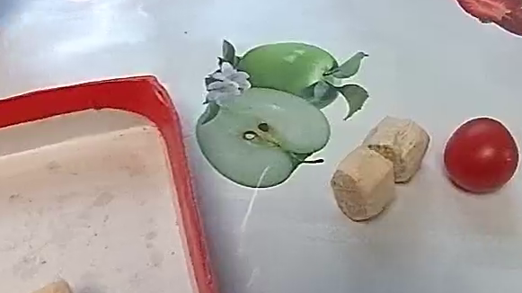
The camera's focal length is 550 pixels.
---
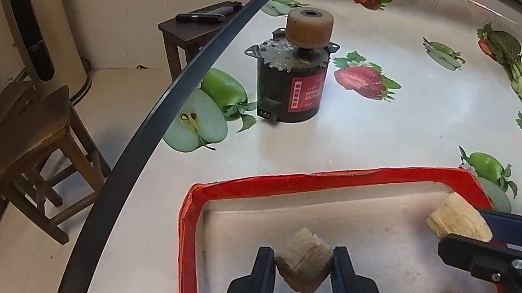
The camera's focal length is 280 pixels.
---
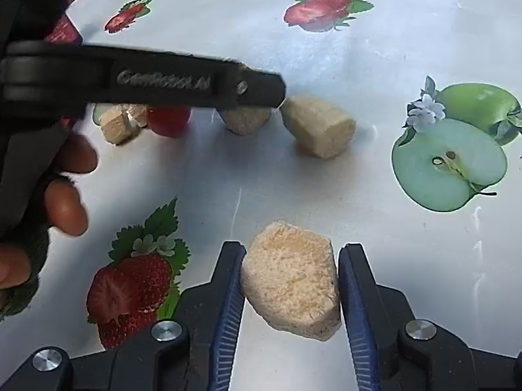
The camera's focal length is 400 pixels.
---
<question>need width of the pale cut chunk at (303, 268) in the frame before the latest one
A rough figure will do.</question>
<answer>23 mm</answer>
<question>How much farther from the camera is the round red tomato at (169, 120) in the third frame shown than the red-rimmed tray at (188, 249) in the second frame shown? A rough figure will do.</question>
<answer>119 mm</answer>
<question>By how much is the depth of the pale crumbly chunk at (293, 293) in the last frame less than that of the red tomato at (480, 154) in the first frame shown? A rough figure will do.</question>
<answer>131 mm</answer>
